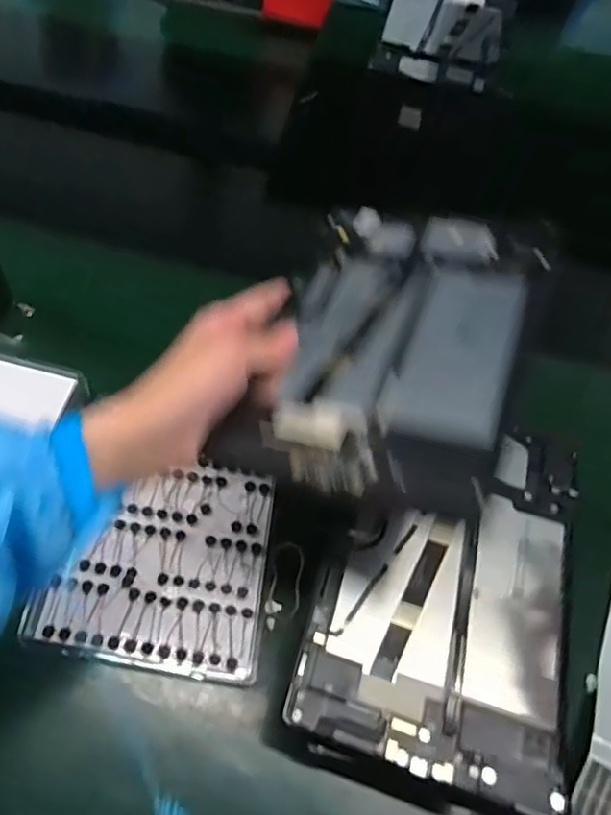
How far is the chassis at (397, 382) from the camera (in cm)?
34.7
